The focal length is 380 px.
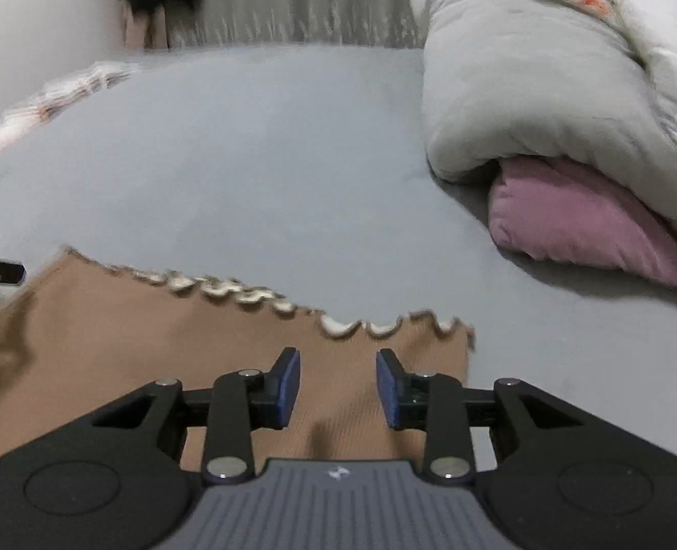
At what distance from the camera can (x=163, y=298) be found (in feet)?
0.761

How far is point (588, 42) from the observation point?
0.220m

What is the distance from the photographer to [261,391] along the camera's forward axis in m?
0.092

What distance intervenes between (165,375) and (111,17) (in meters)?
2.718

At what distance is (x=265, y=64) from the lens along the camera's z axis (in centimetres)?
78.2

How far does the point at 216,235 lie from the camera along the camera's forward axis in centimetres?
30.2

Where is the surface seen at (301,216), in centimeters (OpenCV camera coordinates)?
(-3.2, -5.0, 32.1)

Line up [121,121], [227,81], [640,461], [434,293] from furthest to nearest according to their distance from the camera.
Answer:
[227,81] > [121,121] > [434,293] > [640,461]

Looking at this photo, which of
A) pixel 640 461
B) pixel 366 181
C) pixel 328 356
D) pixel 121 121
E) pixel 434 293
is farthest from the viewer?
pixel 121 121

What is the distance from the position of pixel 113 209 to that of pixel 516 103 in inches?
14.95

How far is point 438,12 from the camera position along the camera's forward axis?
0.349m

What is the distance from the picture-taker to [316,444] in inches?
6.38

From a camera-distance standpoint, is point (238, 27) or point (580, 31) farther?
point (238, 27)

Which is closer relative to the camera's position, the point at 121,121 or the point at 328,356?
the point at 328,356

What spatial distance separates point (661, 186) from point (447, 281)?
0.186m

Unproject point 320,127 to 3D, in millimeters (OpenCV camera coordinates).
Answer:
(-24, -193, 472)

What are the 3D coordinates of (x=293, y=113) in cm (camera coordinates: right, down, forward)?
(-6.5, -23.3, 51.1)

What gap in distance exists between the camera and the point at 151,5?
1706 millimetres

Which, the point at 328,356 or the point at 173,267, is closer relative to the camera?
the point at 328,356

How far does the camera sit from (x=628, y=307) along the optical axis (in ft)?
0.782

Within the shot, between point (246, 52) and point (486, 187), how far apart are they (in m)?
0.889

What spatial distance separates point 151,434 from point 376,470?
0.043 metres

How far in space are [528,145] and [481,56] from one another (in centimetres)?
9.3
